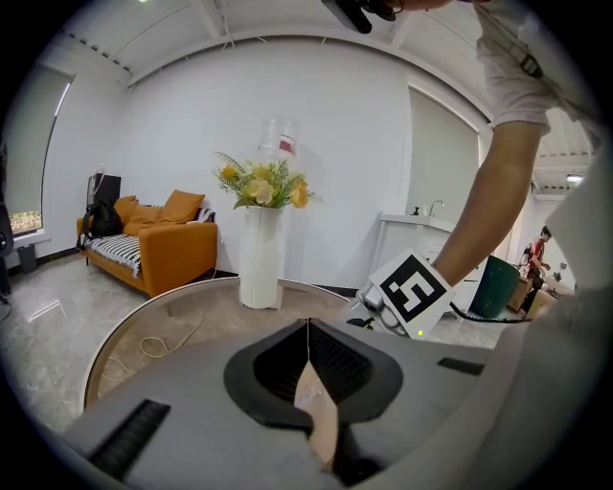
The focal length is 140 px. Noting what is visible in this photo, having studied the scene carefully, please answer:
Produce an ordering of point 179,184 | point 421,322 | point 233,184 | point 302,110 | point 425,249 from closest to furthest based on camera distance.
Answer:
point 421,322, point 233,184, point 425,249, point 302,110, point 179,184

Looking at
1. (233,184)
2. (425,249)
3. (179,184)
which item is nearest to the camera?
(233,184)

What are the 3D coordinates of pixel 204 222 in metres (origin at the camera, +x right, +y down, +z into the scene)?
(-0.883, -0.195, 1.085)

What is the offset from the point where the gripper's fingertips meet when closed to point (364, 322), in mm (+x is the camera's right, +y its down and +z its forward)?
(69, 53, 66)

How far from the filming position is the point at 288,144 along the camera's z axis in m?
0.831

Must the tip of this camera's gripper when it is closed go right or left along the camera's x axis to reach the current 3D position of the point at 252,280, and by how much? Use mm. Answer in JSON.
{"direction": "left", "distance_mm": 136}

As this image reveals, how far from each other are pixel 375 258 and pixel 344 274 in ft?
1.022

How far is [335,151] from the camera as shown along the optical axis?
1.075 meters

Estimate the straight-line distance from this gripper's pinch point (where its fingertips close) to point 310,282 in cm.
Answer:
122.2

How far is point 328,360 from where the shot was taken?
76 millimetres

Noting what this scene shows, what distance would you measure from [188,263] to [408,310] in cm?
120.8

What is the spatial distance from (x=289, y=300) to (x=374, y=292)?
310 millimetres

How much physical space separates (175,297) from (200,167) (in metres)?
1.337

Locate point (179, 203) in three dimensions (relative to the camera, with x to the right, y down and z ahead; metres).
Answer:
(-1.132, -0.372, 1.012)

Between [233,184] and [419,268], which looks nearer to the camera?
[419,268]

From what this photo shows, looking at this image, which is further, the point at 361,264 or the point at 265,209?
the point at 361,264

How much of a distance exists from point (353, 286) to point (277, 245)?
116.2 cm

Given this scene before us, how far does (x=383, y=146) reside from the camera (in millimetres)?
1056

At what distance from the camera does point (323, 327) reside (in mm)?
94

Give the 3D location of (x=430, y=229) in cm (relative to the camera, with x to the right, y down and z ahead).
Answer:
(72.2, -9.4, 70.0)

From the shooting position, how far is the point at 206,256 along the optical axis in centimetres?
108.0

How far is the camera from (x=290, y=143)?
2.743 ft

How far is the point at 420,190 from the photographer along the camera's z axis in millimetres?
1208

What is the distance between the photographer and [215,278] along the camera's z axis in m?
1.238

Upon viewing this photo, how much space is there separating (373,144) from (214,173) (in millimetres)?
1423

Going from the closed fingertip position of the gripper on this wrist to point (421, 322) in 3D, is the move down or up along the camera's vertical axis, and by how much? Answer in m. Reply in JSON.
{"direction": "down", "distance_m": 0.024}

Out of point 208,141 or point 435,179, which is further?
point 435,179
